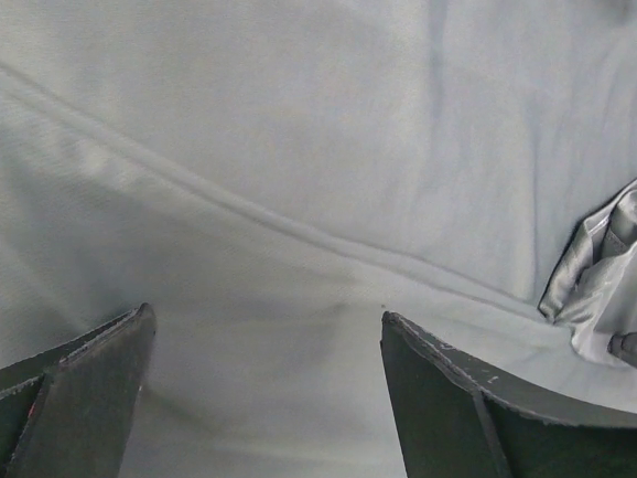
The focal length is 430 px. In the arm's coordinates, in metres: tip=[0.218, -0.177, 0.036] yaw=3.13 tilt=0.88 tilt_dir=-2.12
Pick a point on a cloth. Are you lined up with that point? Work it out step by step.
Cloth: at (273, 171)
Going straight down, the gripper lands at: (234, 303)
Offset right in the picture ≈ 0.017 m
Offset up in the picture ≈ 0.051 m
Picture right, in the arm's axes = (cos(yaw), sin(yaw)) = (cos(3.13), sin(3.13)) = (-1.000, 0.012)
Picture up, in the arm's axes = (-sin(yaw), cos(yaw)) = (-0.012, -1.000)
Move = offset right · picture right + offset up · picture up = 0.017 · (-1.000, 0.012) + 0.051 · (-0.012, -1.000) = (-0.018, -0.051) m
Goal = tip + move = (0.218, -0.177) + (-0.018, -0.051) = (0.200, -0.228) m
Length of the move = √((-0.018)² + (-0.051)²) = 0.054 m
Lined up (within 0.02 m)? 0.054 ≥ 0.02, so no
